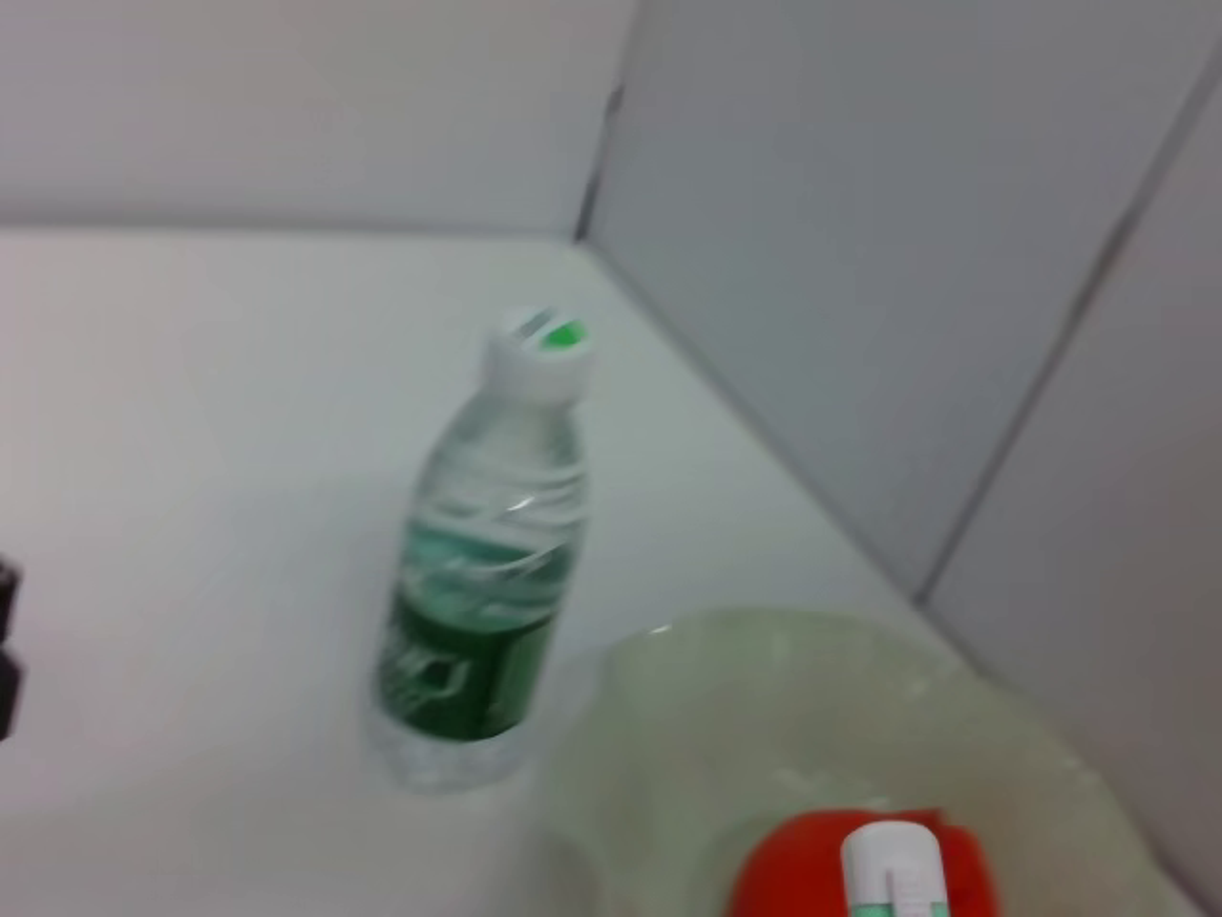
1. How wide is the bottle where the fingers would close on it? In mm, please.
57
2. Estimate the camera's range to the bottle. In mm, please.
372
